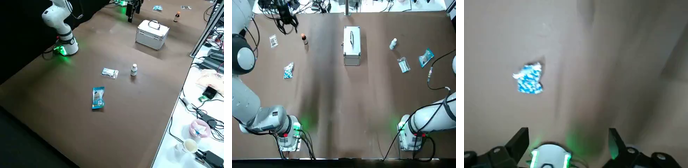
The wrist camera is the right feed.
breadth of the blue blister pack at (530, 79) (mm) = 92
depth to the blue blister pack at (530, 79) (mm) = 448
